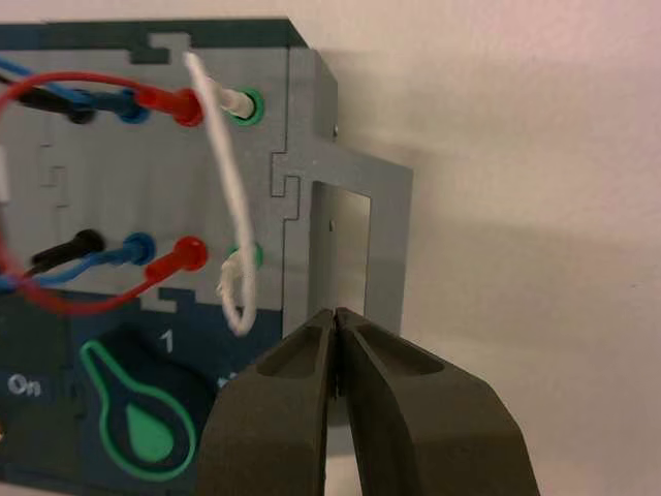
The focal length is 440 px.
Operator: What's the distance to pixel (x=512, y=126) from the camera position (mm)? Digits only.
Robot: 218
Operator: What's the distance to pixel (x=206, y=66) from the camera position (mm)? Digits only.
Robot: 158
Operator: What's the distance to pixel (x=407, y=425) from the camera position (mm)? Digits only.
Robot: 72
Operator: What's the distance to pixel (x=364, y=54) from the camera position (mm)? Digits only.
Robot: 220
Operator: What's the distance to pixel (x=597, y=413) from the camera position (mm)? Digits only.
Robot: 247
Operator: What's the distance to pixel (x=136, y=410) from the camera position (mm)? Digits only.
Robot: 169
